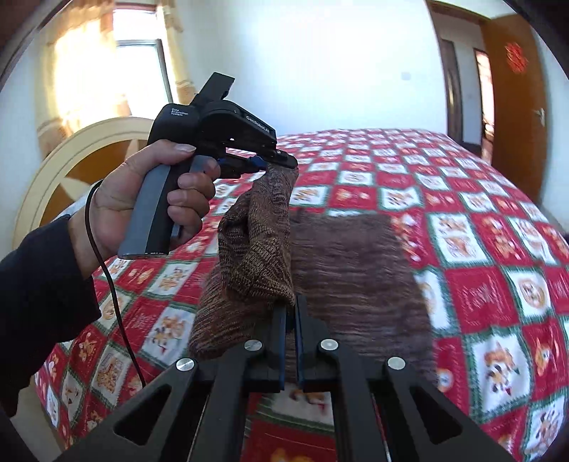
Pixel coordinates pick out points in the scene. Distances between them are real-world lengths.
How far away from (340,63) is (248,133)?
2.096 metres

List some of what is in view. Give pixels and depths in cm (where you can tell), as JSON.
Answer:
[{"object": "rounded headboard", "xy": [71, 160]}, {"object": "red patterned bedspread", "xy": [480, 213]}, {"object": "brown knitted garment", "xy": [349, 263], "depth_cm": 24.7}]

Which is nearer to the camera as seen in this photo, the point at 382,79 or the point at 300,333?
the point at 300,333

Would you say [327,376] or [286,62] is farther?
[286,62]

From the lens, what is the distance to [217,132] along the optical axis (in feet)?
0.558

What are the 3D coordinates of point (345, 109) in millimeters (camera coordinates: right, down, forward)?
(547, -1275, 1726)

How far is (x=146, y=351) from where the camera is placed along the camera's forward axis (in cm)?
19.9

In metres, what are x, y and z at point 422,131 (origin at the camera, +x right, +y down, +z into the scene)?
(0.718, -0.602, 0.890)

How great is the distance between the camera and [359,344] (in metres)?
0.167

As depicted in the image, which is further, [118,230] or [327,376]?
[118,230]

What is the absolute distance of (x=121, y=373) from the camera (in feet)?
0.567

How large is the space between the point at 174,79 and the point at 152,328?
6.591 feet

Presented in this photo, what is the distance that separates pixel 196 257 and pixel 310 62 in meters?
2.121

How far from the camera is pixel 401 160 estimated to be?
55.0cm

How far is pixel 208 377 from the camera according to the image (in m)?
0.064

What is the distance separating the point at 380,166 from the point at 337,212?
0.269 meters

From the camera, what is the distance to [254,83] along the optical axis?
5.671ft

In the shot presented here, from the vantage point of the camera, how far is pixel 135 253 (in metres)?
0.133
